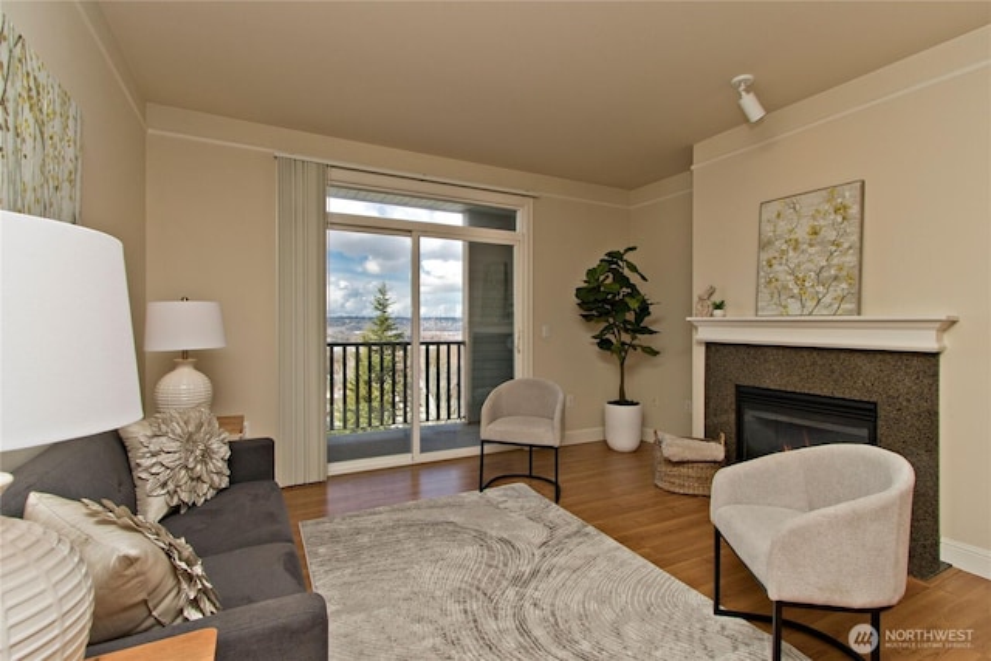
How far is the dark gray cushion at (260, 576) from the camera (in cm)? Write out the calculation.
Edge pixels: (211, 584), (300, 563)
Actual size ≈ 27.9 cm
Size in the image = √((300 - 211)² + (584 - 563)²) = 91 px
Focal length ≈ 470 px
Depth = focal length × actual size / size in the image = 470 × 27.9 / 91 = 144.1 cm
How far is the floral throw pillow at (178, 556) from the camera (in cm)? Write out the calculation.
Edge pixels: (102, 499), (209, 616)
Actual size ≈ 36.1 cm
Size in the image = √((209 - 102)² + (616 - 499)²) = 159 px
Depth = focal length × actual size / size in the image = 470 × 36.1 / 159 = 106.7 cm
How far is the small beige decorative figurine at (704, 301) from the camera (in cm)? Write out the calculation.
Edge pixels: (709, 285), (704, 317)
Actual size ≈ 24.2 cm
Size in the image = √((709 - 704)² + (317 - 285)²) = 32 px
Depth = focal length × actual size / size in the image = 470 × 24.2 / 32 = 355.4 cm
